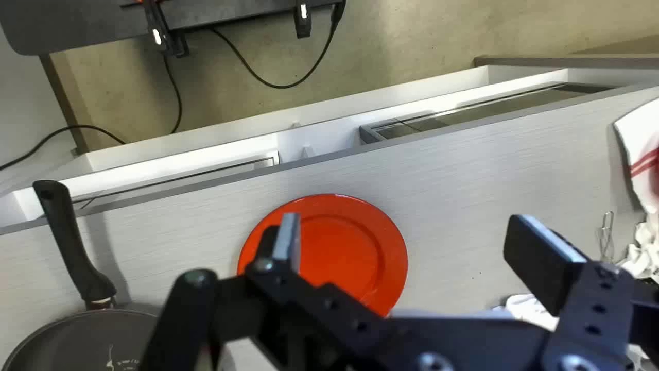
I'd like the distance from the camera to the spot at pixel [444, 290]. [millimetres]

629 mm

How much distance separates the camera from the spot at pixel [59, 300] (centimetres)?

55 cm

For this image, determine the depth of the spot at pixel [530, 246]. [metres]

0.14 m

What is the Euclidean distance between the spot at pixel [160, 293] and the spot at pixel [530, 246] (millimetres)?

560 mm

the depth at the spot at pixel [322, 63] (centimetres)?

151 cm

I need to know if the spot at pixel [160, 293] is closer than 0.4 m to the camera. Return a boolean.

false

